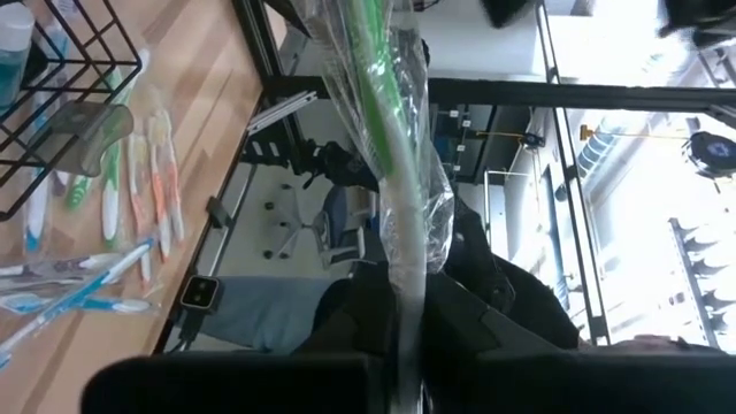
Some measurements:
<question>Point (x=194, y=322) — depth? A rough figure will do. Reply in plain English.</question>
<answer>From the viewpoint of this photo, point (x=194, y=322) is 52 cm away.</answer>
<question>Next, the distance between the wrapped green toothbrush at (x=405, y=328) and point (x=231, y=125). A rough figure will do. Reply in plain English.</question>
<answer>Taking depth into account, the wrapped green toothbrush at (x=405, y=328) and point (x=231, y=125) are 62 cm apart.</answer>
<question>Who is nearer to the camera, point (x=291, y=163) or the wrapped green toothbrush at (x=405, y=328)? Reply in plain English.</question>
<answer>Looking at point (x=291, y=163) and the wrapped green toothbrush at (x=405, y=328), what sits nearer the lens is the wrapped green toothbrush at (x=405, y=328).</answer>
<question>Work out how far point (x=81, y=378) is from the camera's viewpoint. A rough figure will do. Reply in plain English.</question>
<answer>In this image, the depth of point (x=81, y=378) is roughly 37 cm.</answer>
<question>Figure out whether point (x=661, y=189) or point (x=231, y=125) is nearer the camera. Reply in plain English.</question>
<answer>Looking at point (x=231, y=125) and point (x=661, y=189), the camera sits closer to point (x=231, y=125).</answer>
